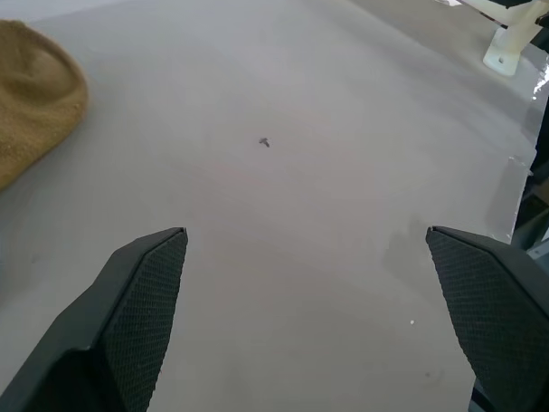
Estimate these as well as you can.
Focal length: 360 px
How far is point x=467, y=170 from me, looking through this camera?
28.9 cm.
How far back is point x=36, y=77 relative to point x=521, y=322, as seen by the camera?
12.6 cm.
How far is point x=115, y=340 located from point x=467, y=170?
29.9 cm.
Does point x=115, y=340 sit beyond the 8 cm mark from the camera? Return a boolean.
False
